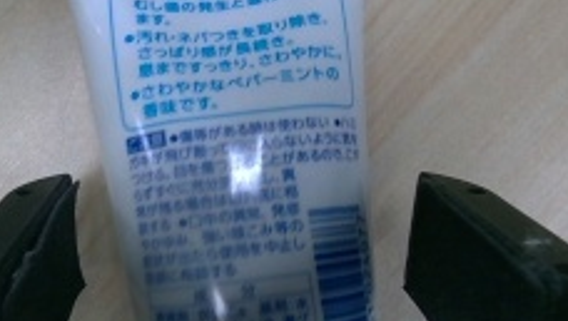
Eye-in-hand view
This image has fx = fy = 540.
(1) How far away does the spot at pixel 355,235 sit from the point where this was shot? Give it in centimeters.
Solution: 9.6 cm
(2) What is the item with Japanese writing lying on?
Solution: A light wood-grain surface
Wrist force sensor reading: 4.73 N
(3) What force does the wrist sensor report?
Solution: 4.73 N
(4) Say the depth of the spot at pixel 275,135. Give it in centimeters.
Solution: 9.3 cm
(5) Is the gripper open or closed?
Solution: The gripper is open, with its two black fingers spread apart.
(6) Can you tell how far the white toothpaste tube at 237,65 is from the camera? Give it in centimeters.
Solution: 9.5 cm
(7) Compute the depth of the spot at pixel 262,3 in camera coordinates. Give it in centimeters.
Solution: 9.9 cm
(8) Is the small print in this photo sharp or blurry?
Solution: Somewhat blurry
